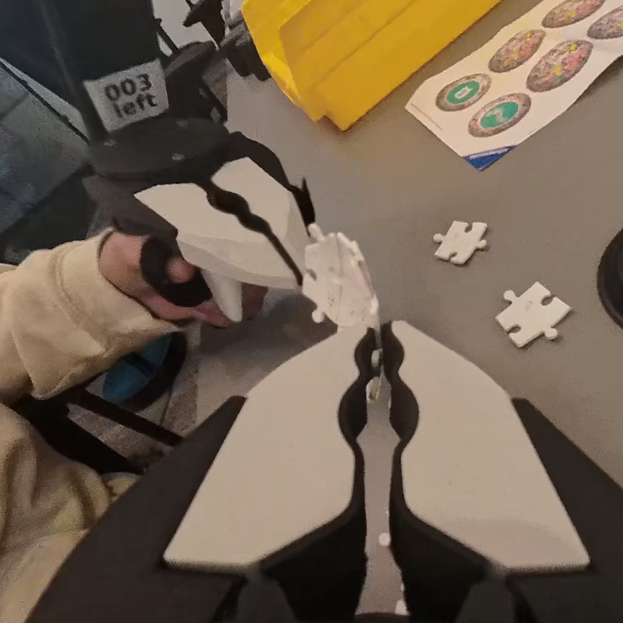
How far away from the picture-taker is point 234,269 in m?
0.200

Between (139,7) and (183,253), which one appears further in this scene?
(139,7)

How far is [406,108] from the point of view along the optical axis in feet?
1.326

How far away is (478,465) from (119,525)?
2.35 inches

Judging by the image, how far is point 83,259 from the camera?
1.118ft

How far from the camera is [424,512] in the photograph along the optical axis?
0.065 meters

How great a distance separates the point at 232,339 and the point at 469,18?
365 mm

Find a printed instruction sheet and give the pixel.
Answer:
(580, 48)

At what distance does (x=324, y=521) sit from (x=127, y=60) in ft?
0.827

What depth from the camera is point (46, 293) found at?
1.168 feet

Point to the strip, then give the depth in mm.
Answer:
(341, 284), 159 mm

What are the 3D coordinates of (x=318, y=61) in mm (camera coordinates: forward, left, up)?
(408, -12, 211)

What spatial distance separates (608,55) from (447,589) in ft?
1.111

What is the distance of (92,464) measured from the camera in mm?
513

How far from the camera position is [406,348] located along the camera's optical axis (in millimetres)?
108

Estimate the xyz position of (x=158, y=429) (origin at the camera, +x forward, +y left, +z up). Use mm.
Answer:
(918, 297, -247)

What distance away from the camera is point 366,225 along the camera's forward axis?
337 mm
